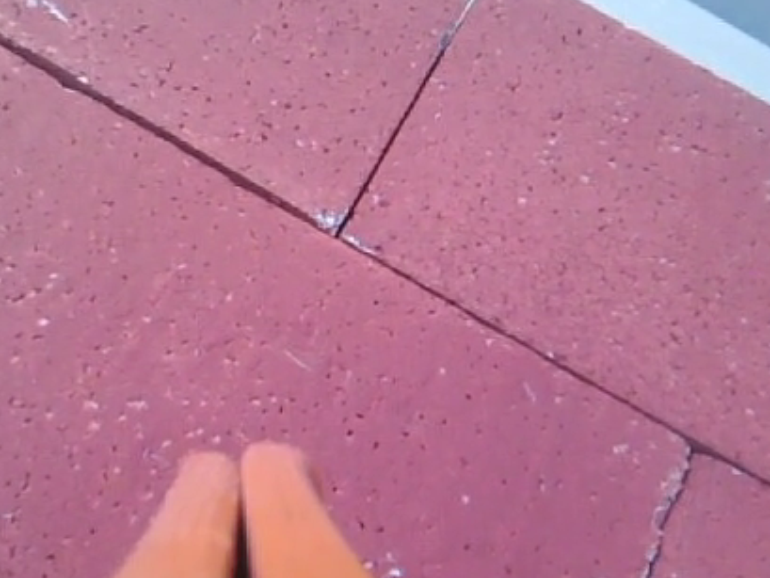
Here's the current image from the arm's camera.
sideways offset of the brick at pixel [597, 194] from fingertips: right by 10.4 centimetres
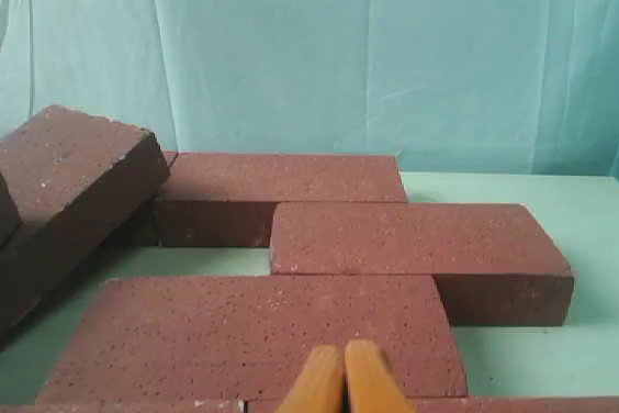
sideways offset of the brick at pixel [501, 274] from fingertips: right by 11.6 centimetres
